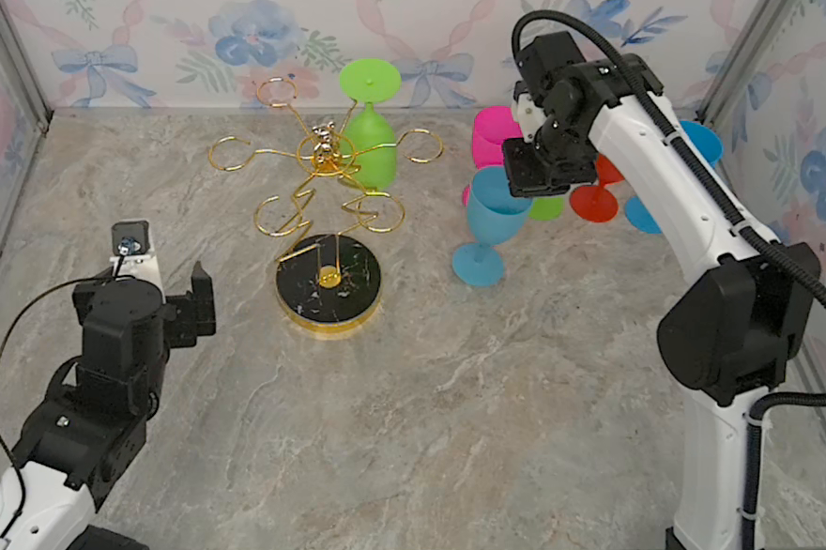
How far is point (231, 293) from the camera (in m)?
1.012
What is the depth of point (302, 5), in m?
1.101
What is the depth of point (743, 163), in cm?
120.2
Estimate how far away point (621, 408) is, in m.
0.905
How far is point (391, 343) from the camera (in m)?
0.961
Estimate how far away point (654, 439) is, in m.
0.883
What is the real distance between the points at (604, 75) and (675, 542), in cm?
45.7
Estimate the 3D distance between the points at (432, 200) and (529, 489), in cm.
44.6
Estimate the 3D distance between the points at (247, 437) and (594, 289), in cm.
53.1
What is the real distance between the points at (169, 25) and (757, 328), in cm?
91.1
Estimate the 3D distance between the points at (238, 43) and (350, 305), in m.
0.478
